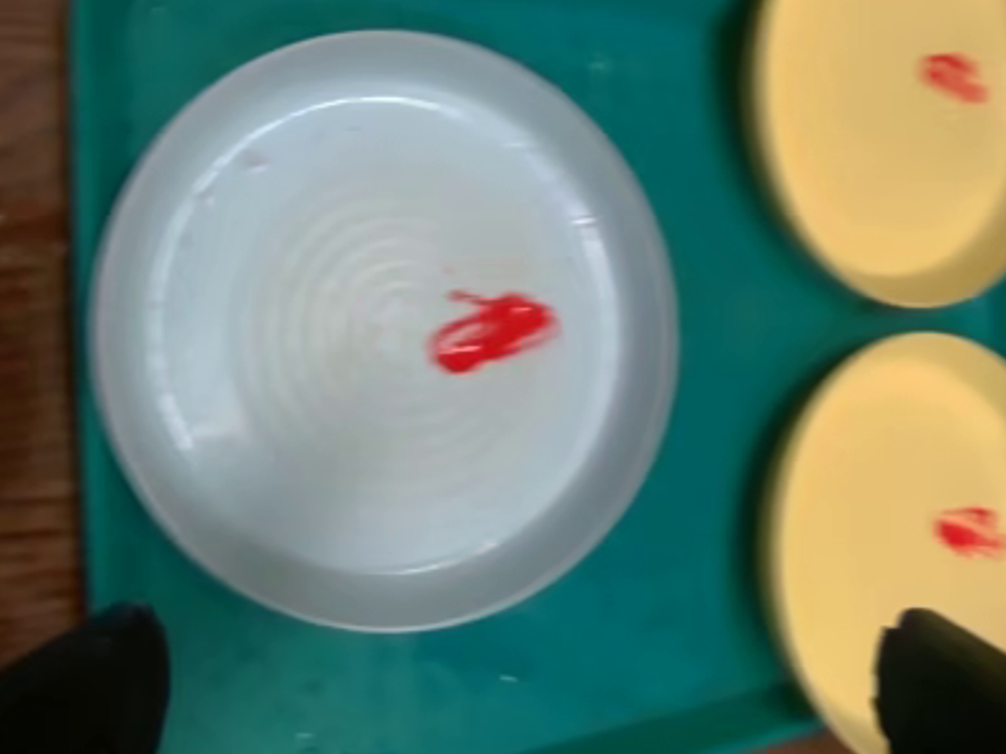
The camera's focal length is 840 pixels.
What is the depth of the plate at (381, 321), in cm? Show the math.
True size ≈ 18.4 cm
Edges: (383, 32), (383, 629)
Apparent size = 629 - 32 = 597 px
Distance = focal length * true size / apparent size = 840 * 18.4 / 597 = 25.9 cm
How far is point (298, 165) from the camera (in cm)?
25.8
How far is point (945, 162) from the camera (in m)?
0.379
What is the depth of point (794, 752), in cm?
34.8
